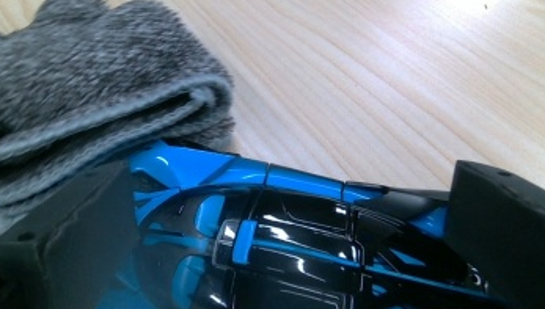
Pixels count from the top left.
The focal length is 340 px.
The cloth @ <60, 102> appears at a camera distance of 11.1 cm.
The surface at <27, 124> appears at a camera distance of 10.9 cm.
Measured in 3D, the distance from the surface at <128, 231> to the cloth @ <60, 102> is 6.0 cm.
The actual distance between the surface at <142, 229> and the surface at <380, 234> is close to 6.2 cm.
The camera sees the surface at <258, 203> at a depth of 9.3 cm.
